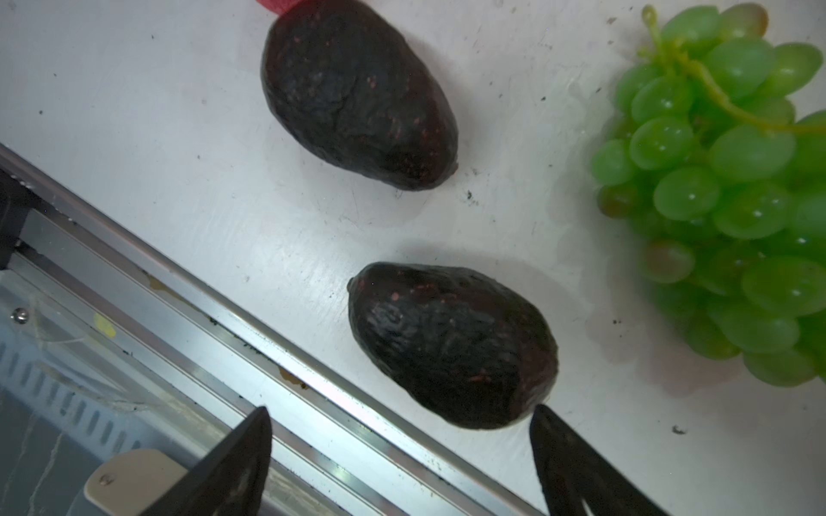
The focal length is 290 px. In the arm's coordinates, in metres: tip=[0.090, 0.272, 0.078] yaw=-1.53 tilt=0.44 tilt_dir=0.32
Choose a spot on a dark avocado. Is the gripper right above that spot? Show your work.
Dark avocado: pixel (448, 332)
Where the gripper would land: (401, 390)
Offset right in the image ≈ 0.018 m
Offset up in the image ≈ 0.023 m
Image right, in the arm's axes = (cos(yaw), sin(yaw)) = (cos(-1.53), sin(-1.53)) = (0.041, -0.999)
Image up, in the arm's axes = (-sin(yaw), cos(yaw)) = (0.999, 0.041)
Move = offset right * image right + offset up * image up = 0.018 * (0.041, -0.999) + 0.023 * (0.999, 0.041) = (0.024, -0.017) m
Goal = tip + move = (0.090, 0.272) + (0.024, -0.017) = (0.114, 0.255) m
Distance to move = sqrt(0.024^2 + (-0.017)^2) = 0.029 m
Lined up (within 0.02 m)? 0.029 >= 0.02, so no
